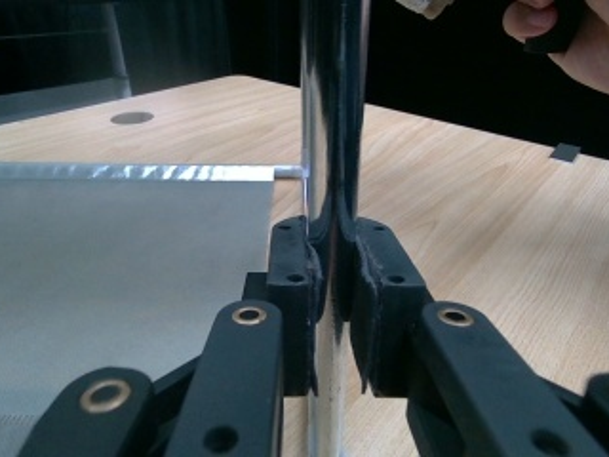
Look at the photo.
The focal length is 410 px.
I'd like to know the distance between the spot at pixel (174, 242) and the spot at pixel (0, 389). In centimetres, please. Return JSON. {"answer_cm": 12.6}
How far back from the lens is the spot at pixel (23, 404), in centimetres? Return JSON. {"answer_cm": 17.0}
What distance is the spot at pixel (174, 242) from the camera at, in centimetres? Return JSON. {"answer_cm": 27.6}
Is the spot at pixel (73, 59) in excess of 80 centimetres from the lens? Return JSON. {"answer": true}
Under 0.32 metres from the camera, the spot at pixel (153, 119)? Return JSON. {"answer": false}
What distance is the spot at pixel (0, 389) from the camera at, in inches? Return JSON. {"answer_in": 6.9}
